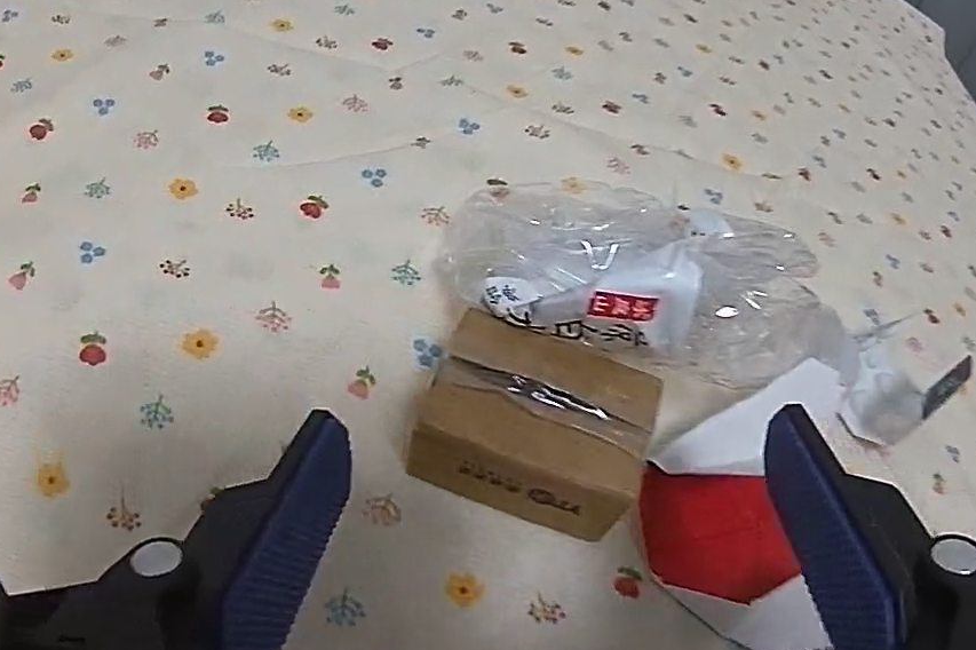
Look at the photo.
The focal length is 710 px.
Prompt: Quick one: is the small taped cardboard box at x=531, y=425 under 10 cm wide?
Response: Yes

